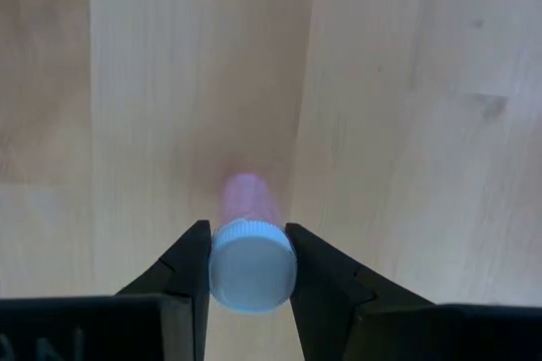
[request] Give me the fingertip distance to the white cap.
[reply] Approximately 2 centimetres
